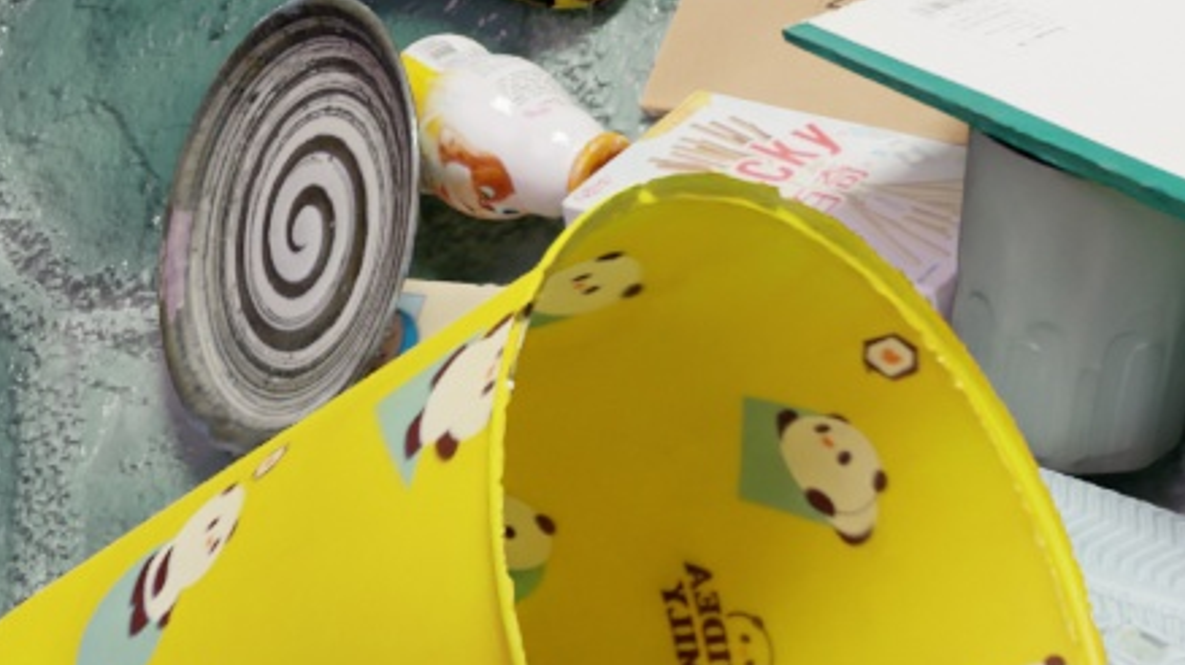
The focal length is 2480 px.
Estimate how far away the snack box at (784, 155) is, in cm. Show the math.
Edge pixels: (572, 191), (952, 287)
Real size ≈ 13.7 cm
Apparent size = √((952 − 572)² + (287 − 191)²) = 392 px
Depth = focal length × real size ÷ apparent size = 2480 × 13.7 ÷ 392 = 86.7 cm
